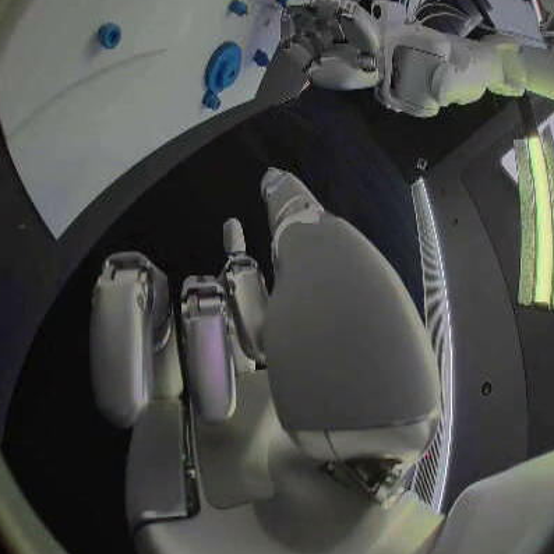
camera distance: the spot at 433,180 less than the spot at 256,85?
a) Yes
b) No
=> b
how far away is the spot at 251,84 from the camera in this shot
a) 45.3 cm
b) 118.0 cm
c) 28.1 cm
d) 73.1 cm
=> c
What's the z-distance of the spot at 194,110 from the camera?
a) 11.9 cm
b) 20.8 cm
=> b
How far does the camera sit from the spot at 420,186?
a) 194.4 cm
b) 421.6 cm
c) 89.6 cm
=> a
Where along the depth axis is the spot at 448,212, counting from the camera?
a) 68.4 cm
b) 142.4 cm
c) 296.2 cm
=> b
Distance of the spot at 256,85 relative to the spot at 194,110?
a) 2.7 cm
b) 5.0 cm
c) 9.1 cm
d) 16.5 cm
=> d
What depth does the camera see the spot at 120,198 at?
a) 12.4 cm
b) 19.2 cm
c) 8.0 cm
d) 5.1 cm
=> b
